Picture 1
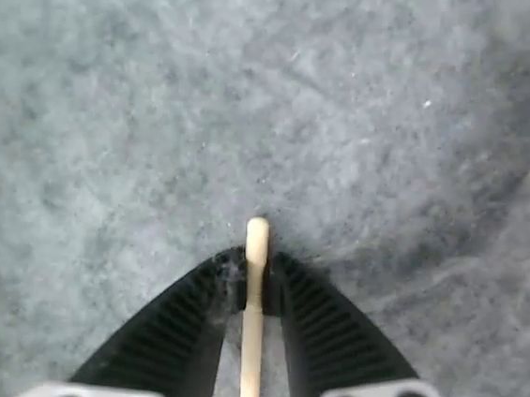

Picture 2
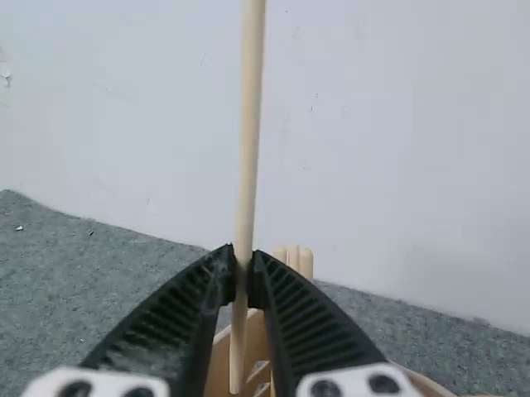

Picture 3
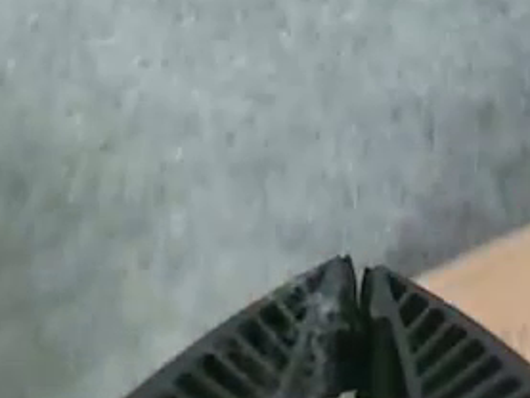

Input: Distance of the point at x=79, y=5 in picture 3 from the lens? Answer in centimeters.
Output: 32.7 centimeters.
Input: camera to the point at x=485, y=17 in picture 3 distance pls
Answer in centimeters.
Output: 30.5 centimeters.
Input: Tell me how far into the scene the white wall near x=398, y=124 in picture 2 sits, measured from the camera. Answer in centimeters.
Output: 29.0 centimeters.
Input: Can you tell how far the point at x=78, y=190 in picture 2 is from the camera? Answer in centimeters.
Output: 49.1 centimeters.
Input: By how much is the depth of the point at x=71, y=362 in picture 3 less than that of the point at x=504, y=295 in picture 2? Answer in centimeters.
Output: 5.3 centimeters.
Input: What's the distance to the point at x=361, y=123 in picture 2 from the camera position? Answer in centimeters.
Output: 30.0 centimeters.
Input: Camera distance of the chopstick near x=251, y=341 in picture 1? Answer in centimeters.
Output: 12.1 centimeters.
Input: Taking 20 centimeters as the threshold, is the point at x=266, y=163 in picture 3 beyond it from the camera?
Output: Yes.
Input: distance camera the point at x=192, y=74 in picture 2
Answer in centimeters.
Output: 33.1 centimeters.
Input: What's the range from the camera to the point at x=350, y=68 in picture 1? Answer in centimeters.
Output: 10.6 centimeters.
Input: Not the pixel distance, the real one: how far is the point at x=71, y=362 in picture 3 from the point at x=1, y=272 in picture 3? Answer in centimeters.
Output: 3.9 centimeters.
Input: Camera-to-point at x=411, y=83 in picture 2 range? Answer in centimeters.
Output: 27.1 centimeters.
